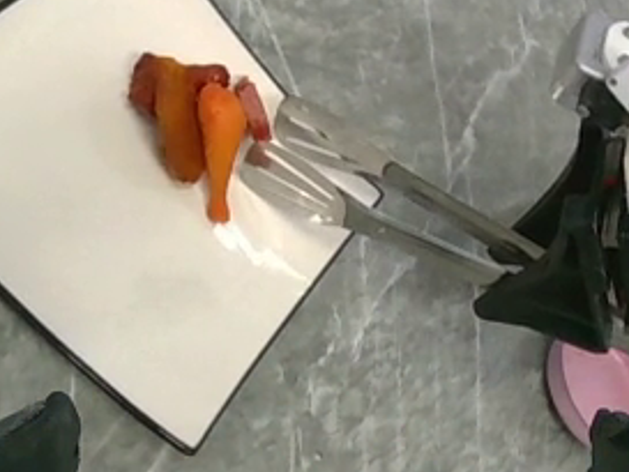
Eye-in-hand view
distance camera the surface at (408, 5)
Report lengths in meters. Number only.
0.676

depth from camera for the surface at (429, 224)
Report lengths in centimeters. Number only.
60.6

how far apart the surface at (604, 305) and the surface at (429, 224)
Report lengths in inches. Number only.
7.0

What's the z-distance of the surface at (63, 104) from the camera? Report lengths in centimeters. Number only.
46.2

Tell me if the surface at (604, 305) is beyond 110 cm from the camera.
No

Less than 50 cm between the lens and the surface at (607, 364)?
No

